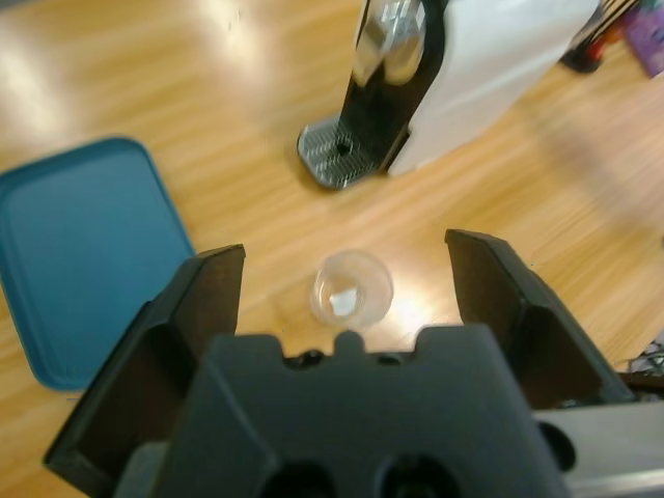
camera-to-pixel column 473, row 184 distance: 42.0 cm
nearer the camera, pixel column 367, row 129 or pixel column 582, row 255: Pixel column 367, row 129
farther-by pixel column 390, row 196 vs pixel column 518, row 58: 13.0 cm
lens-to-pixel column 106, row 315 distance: 30.3 cm
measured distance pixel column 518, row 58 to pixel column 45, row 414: 52.9 cm
